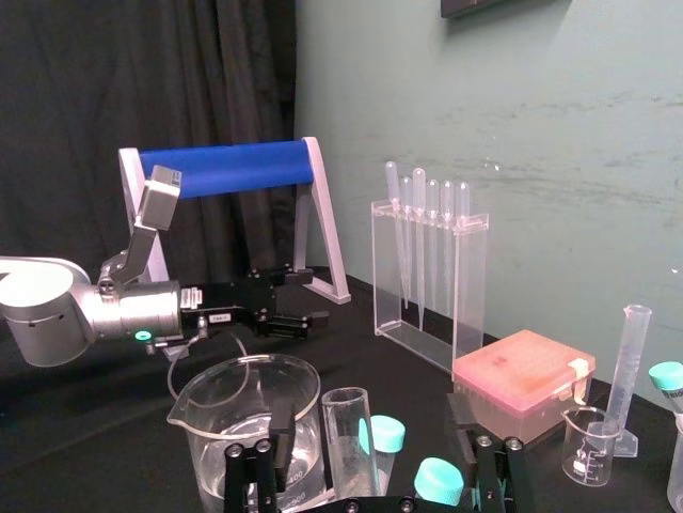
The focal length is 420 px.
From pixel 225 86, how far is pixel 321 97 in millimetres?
436

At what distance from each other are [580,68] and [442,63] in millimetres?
303

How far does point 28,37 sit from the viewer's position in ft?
3.252

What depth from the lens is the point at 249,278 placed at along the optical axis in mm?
468

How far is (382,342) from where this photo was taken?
0.579 meters

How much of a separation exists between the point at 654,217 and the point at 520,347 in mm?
359

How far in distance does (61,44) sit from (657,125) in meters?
1.261

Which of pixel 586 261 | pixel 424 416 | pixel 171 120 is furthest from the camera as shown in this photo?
pixel 171 120

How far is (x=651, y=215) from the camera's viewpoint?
615 millimetres

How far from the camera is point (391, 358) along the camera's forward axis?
1.764 ft

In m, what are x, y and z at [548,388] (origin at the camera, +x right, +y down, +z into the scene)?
(0.182, 0.112, 0.375)

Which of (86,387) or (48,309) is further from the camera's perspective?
(86,387)

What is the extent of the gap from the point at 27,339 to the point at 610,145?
78.6cm

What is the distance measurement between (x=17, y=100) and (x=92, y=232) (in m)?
0.349

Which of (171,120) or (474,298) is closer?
(474,298)

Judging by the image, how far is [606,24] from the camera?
61.2 cm

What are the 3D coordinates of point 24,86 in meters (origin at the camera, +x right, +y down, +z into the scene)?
(-0.779, -0.429, 1.008)

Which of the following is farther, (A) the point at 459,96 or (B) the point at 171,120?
(B) the point at 171,120

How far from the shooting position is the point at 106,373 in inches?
21.28

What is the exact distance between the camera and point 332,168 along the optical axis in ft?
4.394

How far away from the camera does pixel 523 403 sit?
14.20 inches

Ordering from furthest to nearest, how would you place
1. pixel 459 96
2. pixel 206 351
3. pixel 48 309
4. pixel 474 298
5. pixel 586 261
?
pixel 459 96 → pixel 586 261 → pixel 206 351 → pixel 474 298 → pixel 48 309

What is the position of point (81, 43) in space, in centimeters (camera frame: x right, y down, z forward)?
(-65.5, -54.5, 103.2)
